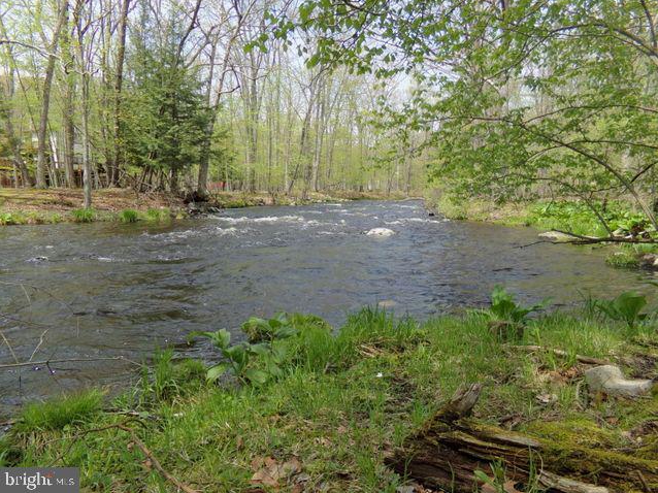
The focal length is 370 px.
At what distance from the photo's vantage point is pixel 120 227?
13631 millimetres

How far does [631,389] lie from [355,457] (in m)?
1.74

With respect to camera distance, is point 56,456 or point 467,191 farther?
point 467,191

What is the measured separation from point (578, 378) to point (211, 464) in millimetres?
2457

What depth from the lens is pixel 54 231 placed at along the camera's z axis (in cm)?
1199

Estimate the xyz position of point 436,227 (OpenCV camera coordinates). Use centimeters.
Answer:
(484, -86, 1645)

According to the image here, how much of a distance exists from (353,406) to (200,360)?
2.01m

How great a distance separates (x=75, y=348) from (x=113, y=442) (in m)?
2.35

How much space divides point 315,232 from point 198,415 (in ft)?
38.6

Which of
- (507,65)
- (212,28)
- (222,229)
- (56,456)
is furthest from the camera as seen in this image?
(212,28)

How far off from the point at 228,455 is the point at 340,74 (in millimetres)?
39724

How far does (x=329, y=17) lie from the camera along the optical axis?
9.48 ft

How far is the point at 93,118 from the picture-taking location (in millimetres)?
19747

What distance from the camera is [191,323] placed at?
500 cm

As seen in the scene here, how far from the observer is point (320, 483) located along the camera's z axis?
1.75 metres

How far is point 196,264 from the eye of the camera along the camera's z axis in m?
8.55

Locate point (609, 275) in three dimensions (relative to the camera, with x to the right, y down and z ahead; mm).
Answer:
(5734, 601, 7505)

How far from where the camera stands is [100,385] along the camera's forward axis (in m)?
3.29

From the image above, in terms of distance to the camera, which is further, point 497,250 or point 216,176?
point 216,176

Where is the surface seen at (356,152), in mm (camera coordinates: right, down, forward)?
(4166, -14429, 56000)

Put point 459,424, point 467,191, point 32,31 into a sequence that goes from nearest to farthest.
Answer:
point 459,424, point 467,191, point 32,31

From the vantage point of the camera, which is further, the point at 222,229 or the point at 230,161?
the point at 230,161

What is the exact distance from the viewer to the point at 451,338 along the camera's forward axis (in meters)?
3.58
